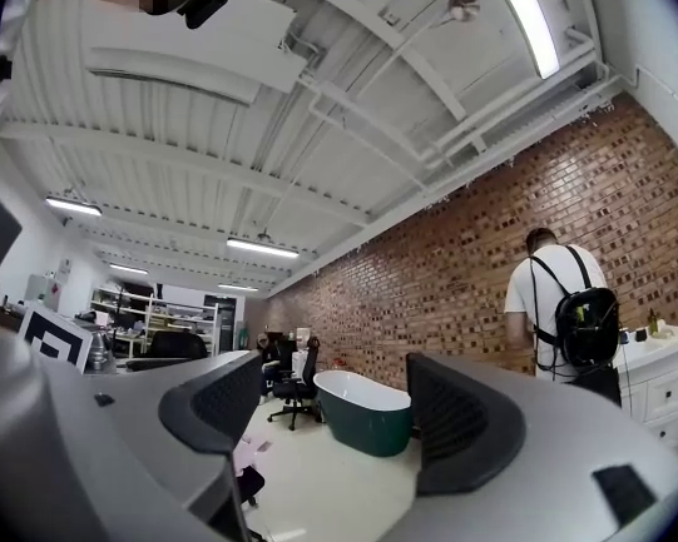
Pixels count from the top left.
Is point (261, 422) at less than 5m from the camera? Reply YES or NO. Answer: YES
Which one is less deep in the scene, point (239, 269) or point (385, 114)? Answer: point (385, 114)
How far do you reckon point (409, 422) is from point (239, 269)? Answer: 4.85m
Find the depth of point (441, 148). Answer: 1.47m
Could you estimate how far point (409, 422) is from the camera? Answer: 1.44m
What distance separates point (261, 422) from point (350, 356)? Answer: 1.53m
